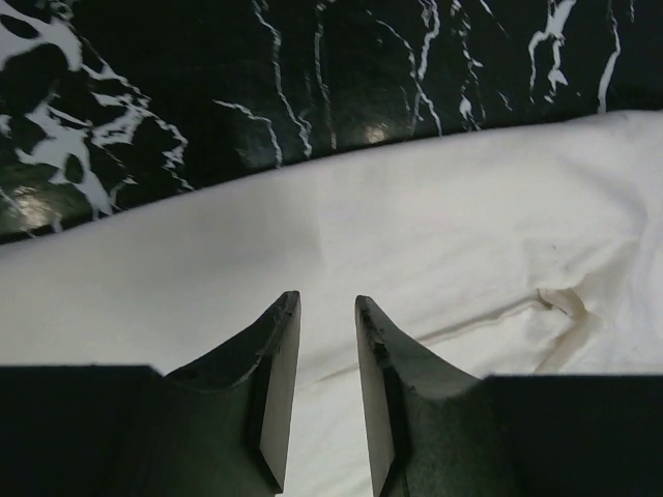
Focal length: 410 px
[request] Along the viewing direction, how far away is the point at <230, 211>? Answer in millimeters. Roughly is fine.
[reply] It's about 157 millimeters away.
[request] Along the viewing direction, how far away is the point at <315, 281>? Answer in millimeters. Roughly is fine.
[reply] It's about 180 millimeters away.
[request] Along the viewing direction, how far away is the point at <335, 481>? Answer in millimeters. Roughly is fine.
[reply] It's about 228 millimeters away.
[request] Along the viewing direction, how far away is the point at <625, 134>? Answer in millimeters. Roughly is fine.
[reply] It's about 214 millimeters away.
